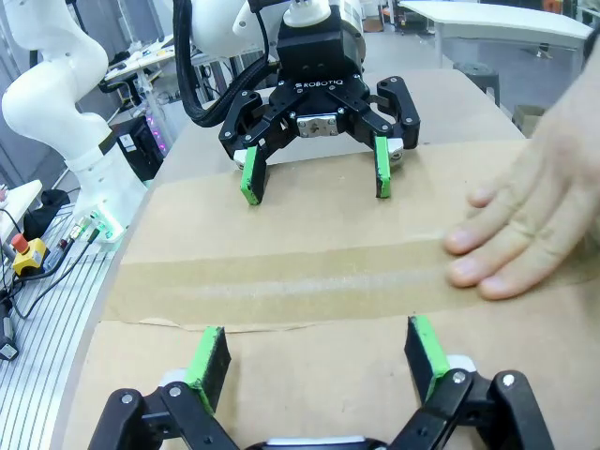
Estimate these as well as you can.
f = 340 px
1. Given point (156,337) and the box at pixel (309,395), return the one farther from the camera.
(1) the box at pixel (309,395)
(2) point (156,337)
(2) point (156,337)
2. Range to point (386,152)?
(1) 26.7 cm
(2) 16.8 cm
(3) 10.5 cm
(1) 26.7 cm
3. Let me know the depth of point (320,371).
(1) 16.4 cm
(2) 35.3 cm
(1) 16.4 cm
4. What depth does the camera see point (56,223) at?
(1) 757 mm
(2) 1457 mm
(1) 757 mm
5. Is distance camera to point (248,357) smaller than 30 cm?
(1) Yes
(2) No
(1) Yes
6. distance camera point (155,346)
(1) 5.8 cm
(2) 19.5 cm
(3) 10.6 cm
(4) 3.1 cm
(2) 19.5 cm
